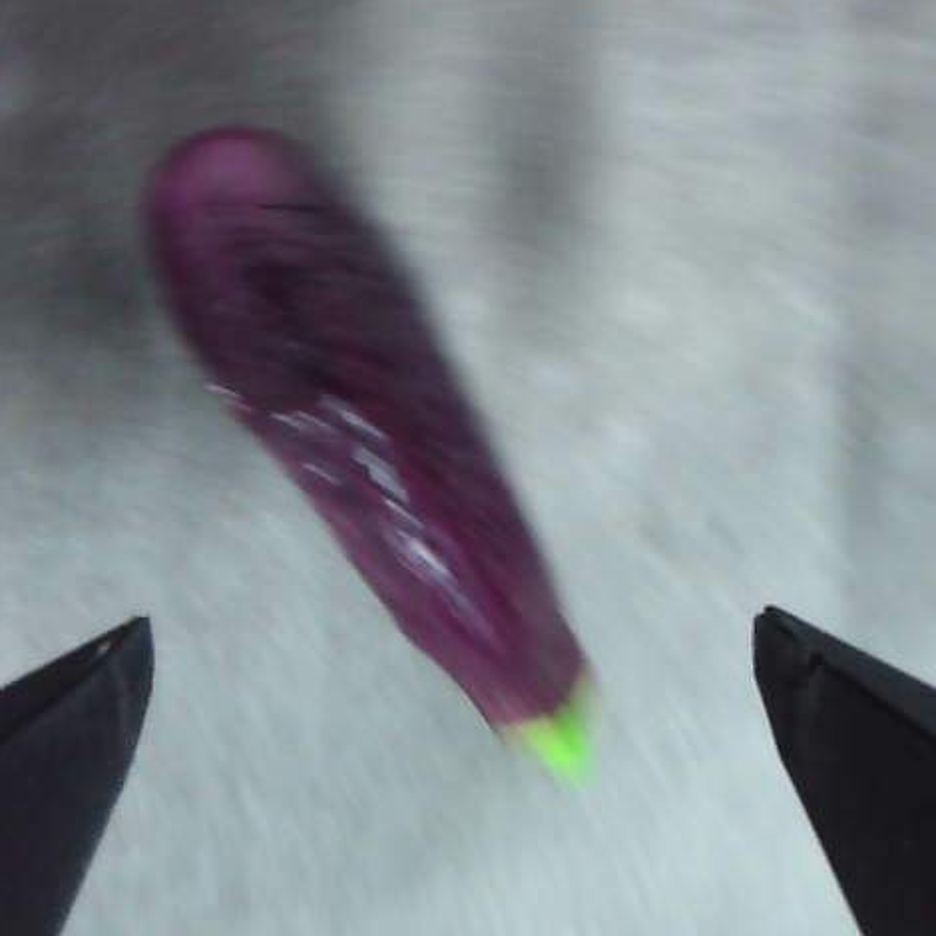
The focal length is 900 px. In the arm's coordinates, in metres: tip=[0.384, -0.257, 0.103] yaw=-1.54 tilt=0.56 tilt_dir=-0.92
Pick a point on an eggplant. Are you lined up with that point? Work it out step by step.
Eggplant: pixel (371, 449)
Spot straight below the gripper: (287, 561)
Offset right in the picture ≈ 0.007 m
Offset up in the picture ≈ 0.027 m
Picture right, in the arm's axes = (cos(yaw), sin(yaw)) = (cos(-1.54), sin(-1.54)) = (0.031, -1.000)
Picture up, in the arm's axes = (-sin(yaw), cos(yaw)) = (1.000, 0.031)
Move = offset right × picture right + offset up × picture up = 0.007 × (0.031, -1.000) + 0.027 × (1.000, 0.031) = (0.027, -0.006) m
Goal = tip + move = (0.384, -0.257) + (0.027, -0.006) = (0.411, -0.263) m
Length of the move = √(0.027² + (-0.006)²) = 0.028 m
Lined up (within 0.02 m)? 0.028 ≥ 0.02, so no
